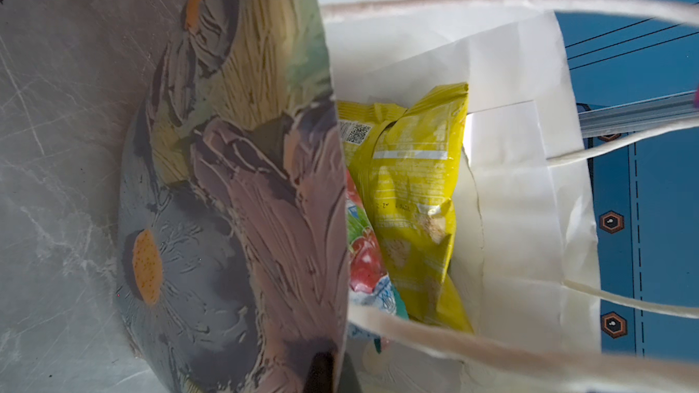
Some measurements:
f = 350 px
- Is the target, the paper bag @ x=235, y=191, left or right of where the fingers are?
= left
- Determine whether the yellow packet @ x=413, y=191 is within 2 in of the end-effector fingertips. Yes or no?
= no
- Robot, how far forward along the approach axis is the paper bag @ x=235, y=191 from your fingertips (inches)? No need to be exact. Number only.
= 1
